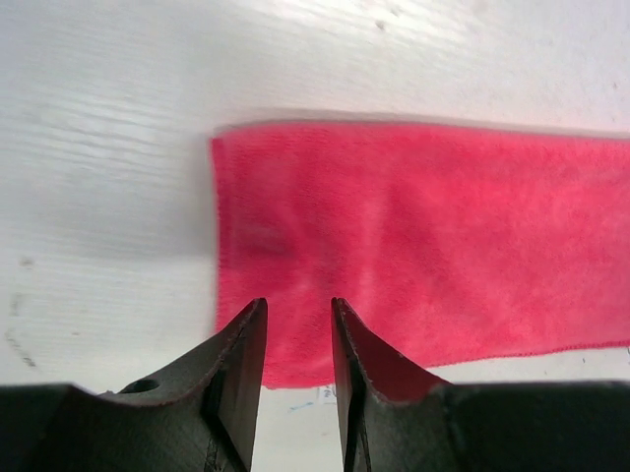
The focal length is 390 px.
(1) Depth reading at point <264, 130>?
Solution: 14.7 cm
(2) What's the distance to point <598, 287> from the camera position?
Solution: 24.1 cm
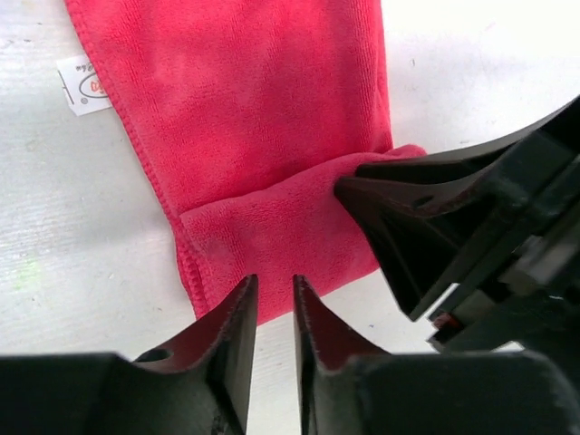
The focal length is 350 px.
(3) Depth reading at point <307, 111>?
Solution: 20.0 cm
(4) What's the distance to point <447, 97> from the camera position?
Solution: 25.6 cm
